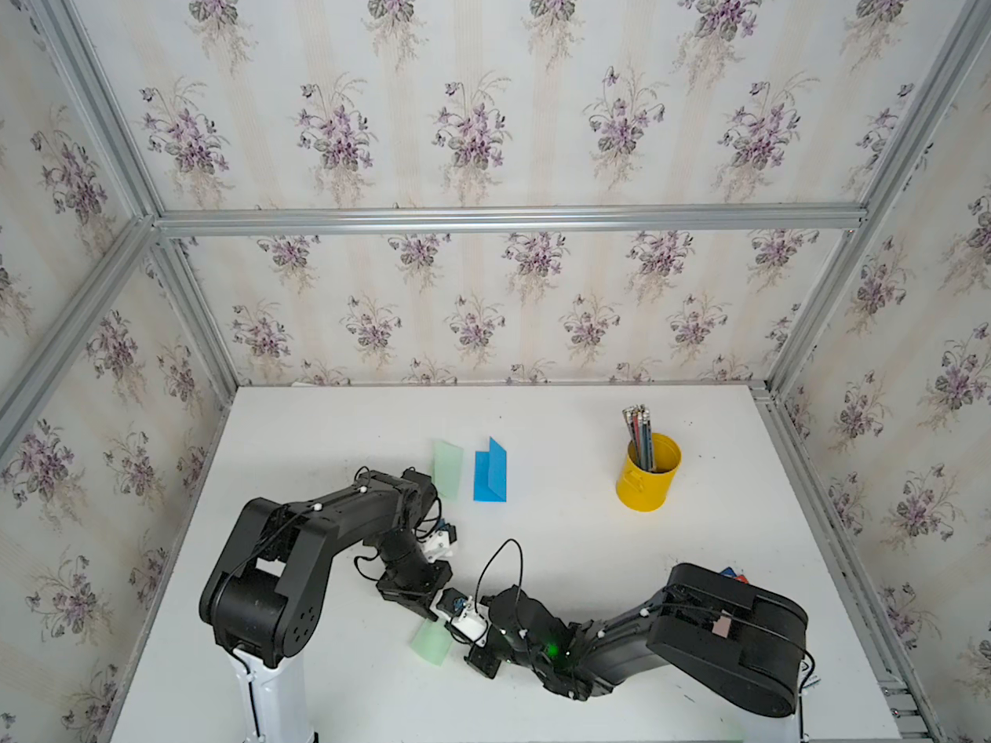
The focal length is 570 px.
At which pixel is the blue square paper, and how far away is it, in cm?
(490, 475), 103.2 cm
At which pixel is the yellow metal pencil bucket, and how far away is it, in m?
(637, 488), 0.970 m
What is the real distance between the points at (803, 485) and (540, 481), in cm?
50.7
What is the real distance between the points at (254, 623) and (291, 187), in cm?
74.0
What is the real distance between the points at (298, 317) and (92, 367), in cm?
38.7
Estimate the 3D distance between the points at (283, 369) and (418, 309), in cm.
33.5
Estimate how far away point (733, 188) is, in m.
0.97
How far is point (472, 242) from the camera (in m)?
1.04
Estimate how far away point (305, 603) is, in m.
0.51
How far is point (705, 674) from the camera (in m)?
0.49
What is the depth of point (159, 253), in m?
0.98
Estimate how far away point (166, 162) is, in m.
0.90
